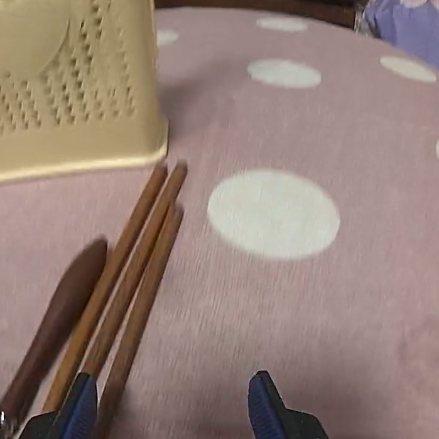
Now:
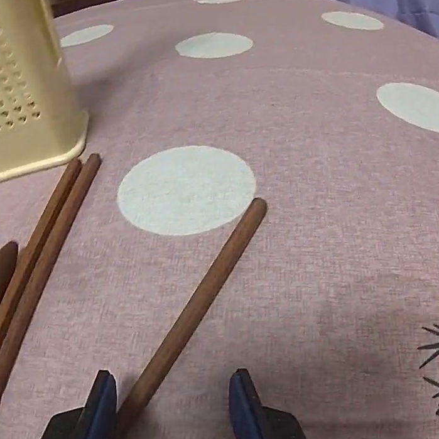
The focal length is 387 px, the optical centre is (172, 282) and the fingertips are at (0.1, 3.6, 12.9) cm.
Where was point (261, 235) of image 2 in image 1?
[347, 268]
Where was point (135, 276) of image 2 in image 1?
[233, 292]
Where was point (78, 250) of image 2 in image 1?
[171, 258]
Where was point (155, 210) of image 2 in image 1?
[247, 228]
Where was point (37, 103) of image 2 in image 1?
[135, 100]
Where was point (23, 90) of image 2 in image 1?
[125, 83]
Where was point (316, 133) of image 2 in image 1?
[387, 178]
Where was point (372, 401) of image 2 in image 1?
[436, 424]
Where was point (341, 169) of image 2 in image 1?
[410, 216]
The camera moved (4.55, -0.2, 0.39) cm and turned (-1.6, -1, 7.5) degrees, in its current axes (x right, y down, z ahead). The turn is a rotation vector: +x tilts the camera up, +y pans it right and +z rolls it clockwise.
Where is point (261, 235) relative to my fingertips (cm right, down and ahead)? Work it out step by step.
Same point in image 1: (347, 268)
Lens distortion: too large to triangulate
Depth ≈ 16.6 cm
Right of the camera = (x - centre x) × depth / focal length = (261 - 172) × 16.6 / 387 = 3.8 cm
Down from the camera = (y - centre y) × depth / focal length = (235 - 282) × 16.6 / 387 = -2.0 cm
From the fingertips = (right, down, depth) - fingertips = (3.8, -2.0, 16.6) - (0.1, 3.6, 12.9) = (3.7, -5.6, 3.7) cm
If I closed now, would that point be between the fingertips? no
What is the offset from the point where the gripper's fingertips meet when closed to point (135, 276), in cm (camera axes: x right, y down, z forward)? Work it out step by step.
Same point in image 1: (233, 292)
Lens distortion: small
With the camera's turn undone = (233, 292) rotated by (1.6, 1, -7.5) degrees = (240, 273)
Disparity in x = 240 - 135 = 105 px
Pixels from centre = 240 - 172 = 68 px
Depth = (focal length × move right - pixels from centre × move ahead) / disparity = (387 × 4.55 - 68 × 0.39) / 105 = (1760.85 - 26.52) / 105 = 1734.33 / 105 = 16.5 cm
Right of the camera = (x - centre x) × depth / focal length = (135 - 172) × 16.5 / 387 = -1.6 cm
Down from the camera = (y - centre y) × depth / focal length = (276 - 282) × 16.5 / 387 = -0.3 cm
From the fingertips = (right, down, depth) - fingertips = (-1.6, -0.3, 16.5) - (0.1, 3.6, 12.9) = (-1.7, -3.9, 3.6) cm
If I closed now, would that point be between the fingertips? no
